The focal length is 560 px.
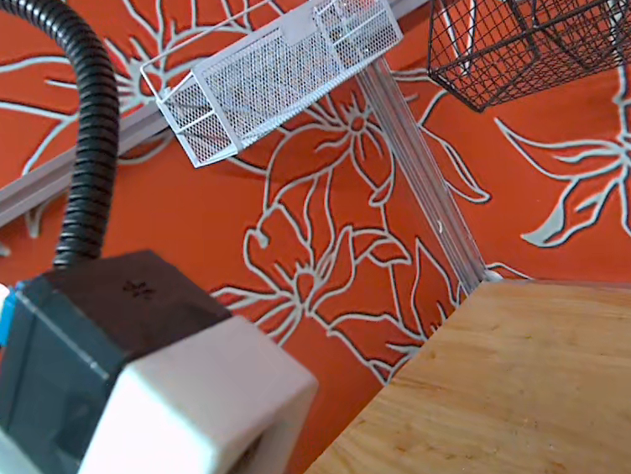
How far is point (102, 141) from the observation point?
0.434 ft

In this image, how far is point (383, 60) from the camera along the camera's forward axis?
2.570 feet

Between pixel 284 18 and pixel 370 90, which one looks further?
pixel 370 90

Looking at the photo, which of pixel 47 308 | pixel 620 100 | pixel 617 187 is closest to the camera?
pixel 47 308

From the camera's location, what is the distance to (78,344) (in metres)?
0.09

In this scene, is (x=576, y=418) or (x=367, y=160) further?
(x=367, y=160)

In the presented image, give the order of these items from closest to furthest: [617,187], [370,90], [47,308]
[47,308]
[617,187]
[370,90]

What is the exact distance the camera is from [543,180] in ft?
2.24

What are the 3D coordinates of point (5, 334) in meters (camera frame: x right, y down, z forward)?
(-0.055, 0.016, 0.104)

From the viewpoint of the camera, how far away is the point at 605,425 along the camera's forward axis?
1.601ft

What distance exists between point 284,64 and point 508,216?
373mm

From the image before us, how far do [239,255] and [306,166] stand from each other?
0.15 metres

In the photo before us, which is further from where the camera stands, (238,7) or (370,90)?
(370,90)

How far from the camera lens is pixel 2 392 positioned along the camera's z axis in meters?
0.10

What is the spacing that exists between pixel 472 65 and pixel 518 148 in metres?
0.12

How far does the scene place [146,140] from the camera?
659 millimetres

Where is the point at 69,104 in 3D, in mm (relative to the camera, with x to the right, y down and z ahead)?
(-265, -136, 624)

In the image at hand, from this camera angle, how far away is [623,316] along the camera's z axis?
1.939 ft

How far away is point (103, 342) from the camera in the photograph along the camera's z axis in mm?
90

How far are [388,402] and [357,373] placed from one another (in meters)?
0.09

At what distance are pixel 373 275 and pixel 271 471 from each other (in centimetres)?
70.2

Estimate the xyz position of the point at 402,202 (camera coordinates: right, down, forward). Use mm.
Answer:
(131, -50, 831)
